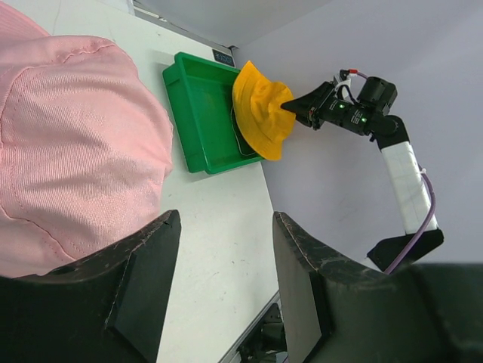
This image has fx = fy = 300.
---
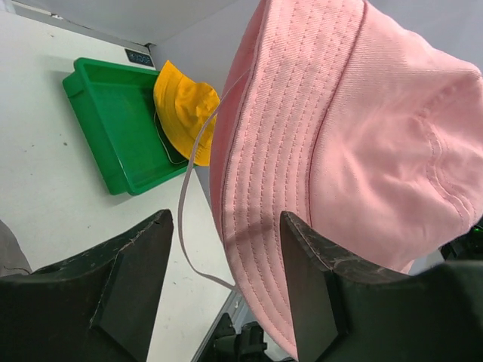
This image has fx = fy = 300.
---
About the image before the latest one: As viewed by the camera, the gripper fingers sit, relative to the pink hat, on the right.
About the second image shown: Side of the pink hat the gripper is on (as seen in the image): left
